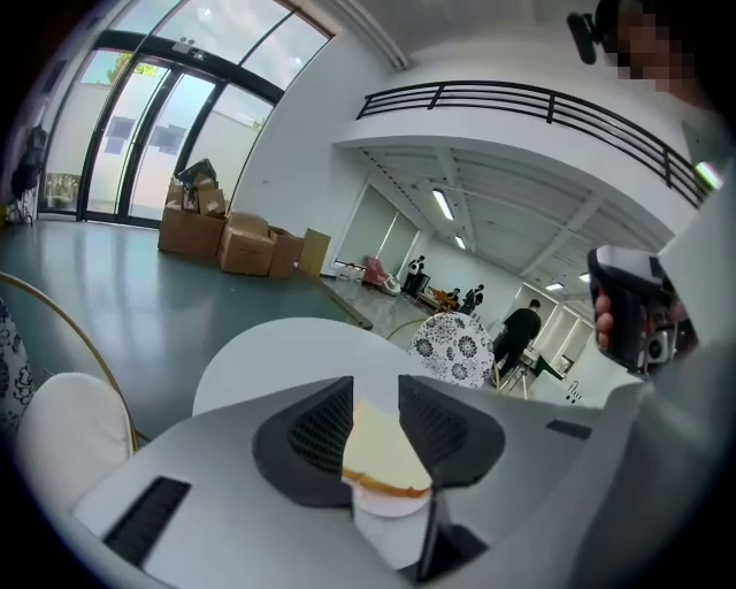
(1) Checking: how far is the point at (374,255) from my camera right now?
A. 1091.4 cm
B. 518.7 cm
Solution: B.
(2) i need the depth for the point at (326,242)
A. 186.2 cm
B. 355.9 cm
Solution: B.
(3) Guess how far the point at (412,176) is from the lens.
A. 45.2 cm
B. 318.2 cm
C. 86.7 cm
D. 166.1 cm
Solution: B.
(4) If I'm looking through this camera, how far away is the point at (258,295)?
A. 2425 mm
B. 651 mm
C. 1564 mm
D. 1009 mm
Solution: C.
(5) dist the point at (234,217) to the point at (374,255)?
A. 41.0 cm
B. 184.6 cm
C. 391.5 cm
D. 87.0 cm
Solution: C.
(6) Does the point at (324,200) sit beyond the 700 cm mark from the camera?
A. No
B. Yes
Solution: A.
